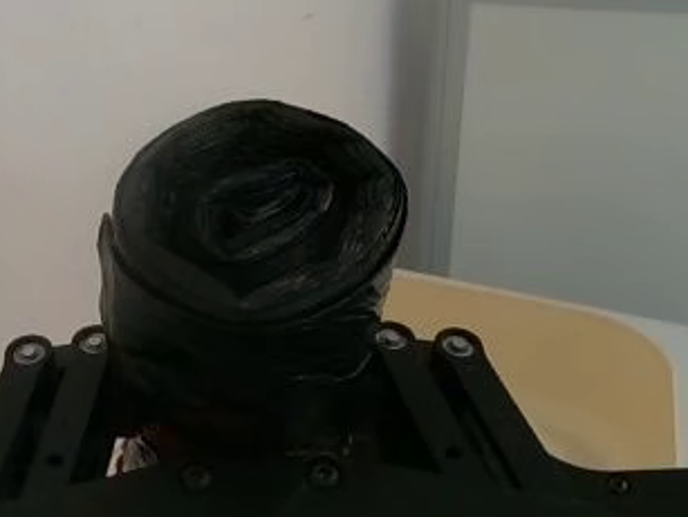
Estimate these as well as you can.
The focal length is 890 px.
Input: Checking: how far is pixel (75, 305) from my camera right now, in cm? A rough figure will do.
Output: The camera sees pixel (75, 305) at a depth of 39 cm.
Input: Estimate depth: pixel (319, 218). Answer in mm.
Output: Relative to the camera, pixel (319, 218) sits at a depth of 142 mm.
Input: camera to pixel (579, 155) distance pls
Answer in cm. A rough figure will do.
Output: In camera coordinates, pixel (579, 155) has a depth of 77 cm.
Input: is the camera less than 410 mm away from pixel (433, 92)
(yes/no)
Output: No
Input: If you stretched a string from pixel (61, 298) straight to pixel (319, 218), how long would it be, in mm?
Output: In the real scene, pixel (61, 298) and pixel (319, 218) are separated by 269 mm, point to point.
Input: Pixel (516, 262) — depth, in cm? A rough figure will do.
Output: Pixel (516, 262) is at a depth of 82 cm.
